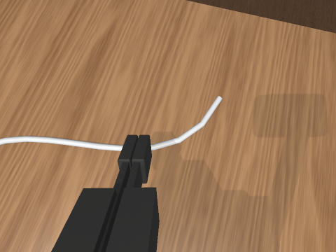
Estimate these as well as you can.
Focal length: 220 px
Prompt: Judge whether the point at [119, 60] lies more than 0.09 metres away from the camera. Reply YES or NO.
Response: YES.

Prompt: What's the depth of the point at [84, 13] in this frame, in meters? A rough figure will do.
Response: 0.21 metres.

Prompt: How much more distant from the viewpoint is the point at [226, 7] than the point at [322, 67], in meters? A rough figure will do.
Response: 0.80 metres.

